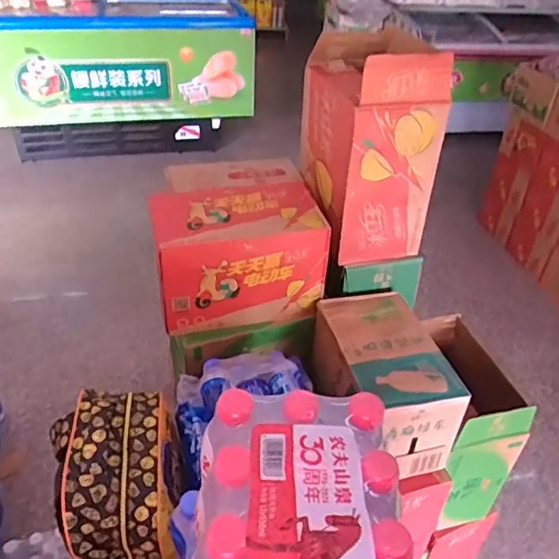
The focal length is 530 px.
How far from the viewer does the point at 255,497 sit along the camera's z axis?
1.354 ft

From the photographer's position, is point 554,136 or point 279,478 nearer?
point 279,478

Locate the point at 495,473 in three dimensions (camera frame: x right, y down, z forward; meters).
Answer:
(0.493, 0.442, 1.210)

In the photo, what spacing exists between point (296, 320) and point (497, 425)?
47.3cm

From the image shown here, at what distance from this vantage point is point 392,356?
103.3cm

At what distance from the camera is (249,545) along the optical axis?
1.243 feet

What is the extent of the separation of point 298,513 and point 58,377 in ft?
6.093

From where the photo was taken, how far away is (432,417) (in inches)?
37.70

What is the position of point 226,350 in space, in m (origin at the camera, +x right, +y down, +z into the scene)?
(-0.112, 0.150, 1.113)

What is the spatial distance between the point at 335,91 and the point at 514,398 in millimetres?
736

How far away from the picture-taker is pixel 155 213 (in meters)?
1.046

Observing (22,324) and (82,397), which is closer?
(82,397)

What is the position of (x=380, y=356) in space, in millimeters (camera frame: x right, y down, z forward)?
(193, 148, 1017)

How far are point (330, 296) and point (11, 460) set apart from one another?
1.292 m

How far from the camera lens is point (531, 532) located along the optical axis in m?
1.725

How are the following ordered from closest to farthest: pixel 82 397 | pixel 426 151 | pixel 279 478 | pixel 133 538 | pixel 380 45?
pixel 279 478, pixel 133 538, pixel 82 397, pixel 426 151, pixel 380 45

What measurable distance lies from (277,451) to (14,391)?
189.9cm

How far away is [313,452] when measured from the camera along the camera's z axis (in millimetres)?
446

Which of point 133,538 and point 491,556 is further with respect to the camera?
point 491,556

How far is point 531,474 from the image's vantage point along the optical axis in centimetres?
187.9

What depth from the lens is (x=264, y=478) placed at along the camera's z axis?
1.391 feet

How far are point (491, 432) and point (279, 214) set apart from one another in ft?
2.105

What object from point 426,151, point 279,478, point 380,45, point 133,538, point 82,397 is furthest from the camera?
point 380,45
